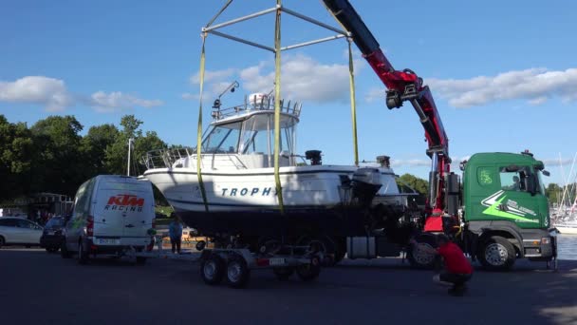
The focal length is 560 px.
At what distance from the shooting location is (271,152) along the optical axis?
1509 centimetres

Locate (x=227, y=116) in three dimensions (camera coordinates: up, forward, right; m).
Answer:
(1.29, 15.68, -1.71)

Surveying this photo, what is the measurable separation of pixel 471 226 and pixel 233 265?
22.3 ft

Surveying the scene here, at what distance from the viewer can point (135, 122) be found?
59.9 m

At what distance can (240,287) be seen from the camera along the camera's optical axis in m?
11.2

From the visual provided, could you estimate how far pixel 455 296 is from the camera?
10.1 metres

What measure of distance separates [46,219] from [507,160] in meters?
34.9

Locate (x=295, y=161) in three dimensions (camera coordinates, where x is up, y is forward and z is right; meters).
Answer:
(0.04, 15.77, 0.20)

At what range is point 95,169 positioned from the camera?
58312mm

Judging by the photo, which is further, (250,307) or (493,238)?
(493,238)

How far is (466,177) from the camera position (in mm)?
15047

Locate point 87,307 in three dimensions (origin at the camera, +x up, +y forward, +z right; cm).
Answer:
(-225, 871, -312)

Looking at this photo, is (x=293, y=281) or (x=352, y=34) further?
(x=352, y=34)

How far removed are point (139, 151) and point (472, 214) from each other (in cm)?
4699

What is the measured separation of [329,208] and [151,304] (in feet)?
17.5

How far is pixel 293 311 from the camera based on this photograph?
28.0 ft

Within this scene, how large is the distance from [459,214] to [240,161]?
6231 millimetres

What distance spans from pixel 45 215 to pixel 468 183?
35.5 metres

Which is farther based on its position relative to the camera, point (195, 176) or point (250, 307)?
point (195, 176)

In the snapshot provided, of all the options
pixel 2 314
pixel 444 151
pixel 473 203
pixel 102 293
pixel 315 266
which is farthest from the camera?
pixel 444 151

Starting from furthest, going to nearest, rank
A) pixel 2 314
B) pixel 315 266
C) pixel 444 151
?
pixel 444 151, pixel 315 266, pixel 2 314

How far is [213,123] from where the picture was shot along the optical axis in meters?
15.7

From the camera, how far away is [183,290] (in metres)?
10.8
